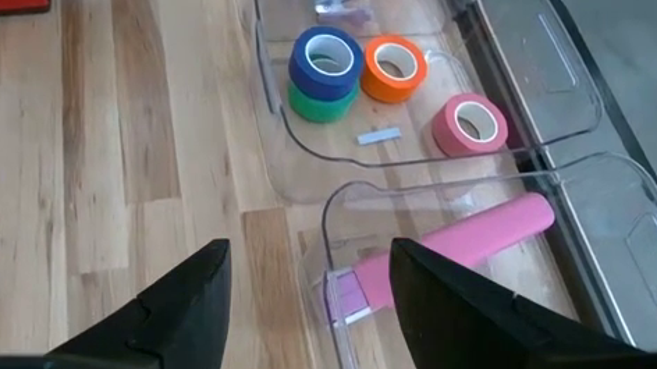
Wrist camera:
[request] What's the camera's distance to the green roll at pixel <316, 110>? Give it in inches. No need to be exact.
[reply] 16 inches.
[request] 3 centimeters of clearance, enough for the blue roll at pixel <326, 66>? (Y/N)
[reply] N.
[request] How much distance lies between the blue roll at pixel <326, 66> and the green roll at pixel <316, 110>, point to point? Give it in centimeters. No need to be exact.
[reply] 4 centimeters.
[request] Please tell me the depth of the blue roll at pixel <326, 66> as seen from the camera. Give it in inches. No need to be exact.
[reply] 16 inches.
